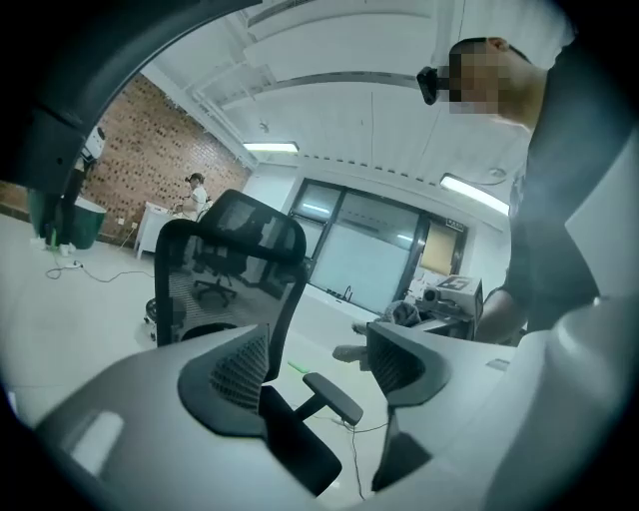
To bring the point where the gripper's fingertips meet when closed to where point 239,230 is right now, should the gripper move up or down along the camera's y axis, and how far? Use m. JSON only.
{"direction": "up", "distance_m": 0.123}

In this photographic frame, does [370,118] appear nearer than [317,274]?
Yes

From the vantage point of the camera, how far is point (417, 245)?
2557mm

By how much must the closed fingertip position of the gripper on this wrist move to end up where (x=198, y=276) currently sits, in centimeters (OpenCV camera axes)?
(-35.7, 1.7, 25.4)

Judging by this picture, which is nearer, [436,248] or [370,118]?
[370,118]

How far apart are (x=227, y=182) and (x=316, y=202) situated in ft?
7.063

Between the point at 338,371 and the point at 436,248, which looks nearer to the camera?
the point at 338,371

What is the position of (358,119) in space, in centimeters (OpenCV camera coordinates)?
(53.8, -182.7, 163.3)

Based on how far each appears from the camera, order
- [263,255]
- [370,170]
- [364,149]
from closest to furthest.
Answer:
[263,255] < [364,149] < [370,170]

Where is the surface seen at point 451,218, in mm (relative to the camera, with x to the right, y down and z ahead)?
(2533, -663, 2317)

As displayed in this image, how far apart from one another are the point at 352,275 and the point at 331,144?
8.049ft

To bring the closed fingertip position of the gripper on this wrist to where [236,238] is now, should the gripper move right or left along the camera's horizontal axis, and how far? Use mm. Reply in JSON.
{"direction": "left", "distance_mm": 269}

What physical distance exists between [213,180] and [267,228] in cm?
338.1

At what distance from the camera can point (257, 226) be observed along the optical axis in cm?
47.7

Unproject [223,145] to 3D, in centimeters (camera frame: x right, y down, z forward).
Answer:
(-206.8, -231.0, 250.9)

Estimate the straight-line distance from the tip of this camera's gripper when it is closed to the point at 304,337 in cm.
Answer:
219.4

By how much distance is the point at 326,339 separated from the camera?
6.253 feet

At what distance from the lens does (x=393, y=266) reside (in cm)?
264.1

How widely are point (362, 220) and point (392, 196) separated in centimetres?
76.4

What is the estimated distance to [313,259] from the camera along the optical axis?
10.099ft

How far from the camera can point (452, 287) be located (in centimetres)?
18.9

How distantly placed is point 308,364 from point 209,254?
5.241 ft

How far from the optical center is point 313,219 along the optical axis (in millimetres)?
3211

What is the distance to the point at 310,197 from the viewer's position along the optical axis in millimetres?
3389

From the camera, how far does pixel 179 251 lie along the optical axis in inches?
12.77

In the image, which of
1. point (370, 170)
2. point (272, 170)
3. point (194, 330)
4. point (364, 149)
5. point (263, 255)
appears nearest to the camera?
point (194, 330)

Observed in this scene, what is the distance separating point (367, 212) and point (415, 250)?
120.0 centimetres
